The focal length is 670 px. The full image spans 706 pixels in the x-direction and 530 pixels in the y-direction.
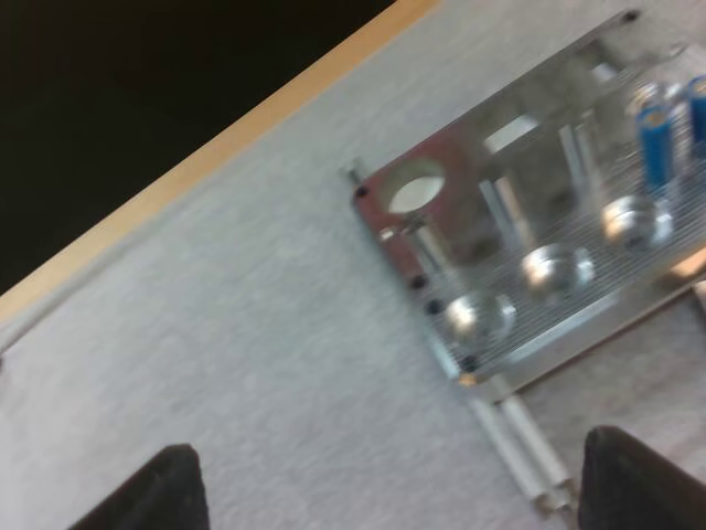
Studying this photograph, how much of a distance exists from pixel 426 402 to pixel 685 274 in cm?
17.5

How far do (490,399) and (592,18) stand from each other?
34.8 centimetres

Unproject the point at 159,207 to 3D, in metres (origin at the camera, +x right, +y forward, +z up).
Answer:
(-0.208, 0.675, 0.071)

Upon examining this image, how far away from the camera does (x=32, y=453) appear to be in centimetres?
57.4

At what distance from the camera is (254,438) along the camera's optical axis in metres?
0.487

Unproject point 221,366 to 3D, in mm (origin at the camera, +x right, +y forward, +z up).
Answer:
(-116, 535, -70)

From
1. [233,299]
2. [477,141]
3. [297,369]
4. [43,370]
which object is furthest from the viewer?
[43,370]

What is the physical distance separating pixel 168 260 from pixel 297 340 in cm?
18.4

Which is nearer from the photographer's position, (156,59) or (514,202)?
(514,202)

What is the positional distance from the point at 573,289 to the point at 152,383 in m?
0.350

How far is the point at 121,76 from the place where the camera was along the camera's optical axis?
0.878 meters

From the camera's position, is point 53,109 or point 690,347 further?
point 53,109

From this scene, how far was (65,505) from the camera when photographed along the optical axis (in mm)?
530

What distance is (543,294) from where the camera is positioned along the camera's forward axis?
0.387 meters

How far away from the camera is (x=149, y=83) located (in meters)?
0.900

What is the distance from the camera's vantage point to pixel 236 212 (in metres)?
0.621

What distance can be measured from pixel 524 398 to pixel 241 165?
0.371m

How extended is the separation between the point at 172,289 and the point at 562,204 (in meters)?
0.355

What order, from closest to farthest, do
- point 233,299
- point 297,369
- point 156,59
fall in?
point 297,369 < point 233,299 < point 156,59

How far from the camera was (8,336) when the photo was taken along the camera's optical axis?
667 millimetres

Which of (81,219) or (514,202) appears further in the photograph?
(81,219)

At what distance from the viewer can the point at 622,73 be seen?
44.2 centimetres

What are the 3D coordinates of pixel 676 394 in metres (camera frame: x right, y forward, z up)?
(0.175, 0.383, -0.066)
